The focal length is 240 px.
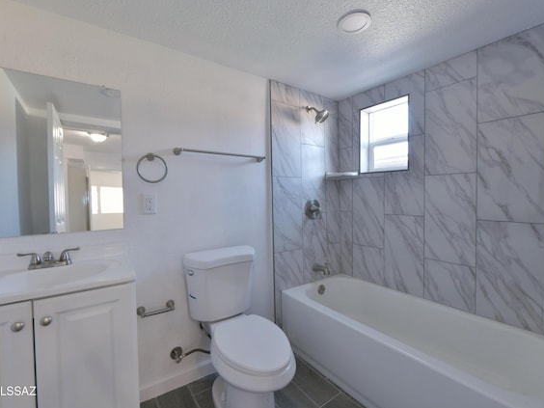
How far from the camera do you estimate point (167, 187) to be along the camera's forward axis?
1.52 m

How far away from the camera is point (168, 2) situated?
3.78 feet

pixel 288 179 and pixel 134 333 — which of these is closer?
pixel 134 333

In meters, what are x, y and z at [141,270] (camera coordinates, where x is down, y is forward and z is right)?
(0.40, 1.43, -0.79)

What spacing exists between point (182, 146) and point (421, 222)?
182 centimetres

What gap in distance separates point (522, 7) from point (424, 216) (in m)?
1.23

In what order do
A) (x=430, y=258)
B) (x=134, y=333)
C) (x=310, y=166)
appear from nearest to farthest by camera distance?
(x=134, y=333) < (x=430, y=258) < (x=310, y=166)

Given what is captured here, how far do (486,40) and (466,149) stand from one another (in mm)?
640

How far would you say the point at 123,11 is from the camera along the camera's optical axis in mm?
1193

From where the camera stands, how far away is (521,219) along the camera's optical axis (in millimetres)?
1493

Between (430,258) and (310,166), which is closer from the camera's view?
(430,258)

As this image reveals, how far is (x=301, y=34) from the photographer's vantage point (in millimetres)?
1420

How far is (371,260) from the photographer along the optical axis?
87.5 inches

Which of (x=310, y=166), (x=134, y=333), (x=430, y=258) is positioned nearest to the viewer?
(x=134, y=333)

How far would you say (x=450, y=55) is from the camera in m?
1.69

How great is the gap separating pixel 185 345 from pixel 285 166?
4.94ft

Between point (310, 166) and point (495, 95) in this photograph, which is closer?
point (495, 95)

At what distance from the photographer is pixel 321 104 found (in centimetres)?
233

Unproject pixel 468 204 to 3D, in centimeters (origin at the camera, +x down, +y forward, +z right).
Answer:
(0, 168, 129)

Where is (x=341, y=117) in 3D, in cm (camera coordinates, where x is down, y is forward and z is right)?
(-85, 243, 68)

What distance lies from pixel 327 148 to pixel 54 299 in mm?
2200

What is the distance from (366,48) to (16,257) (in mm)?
2260

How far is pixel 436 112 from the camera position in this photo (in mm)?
1791
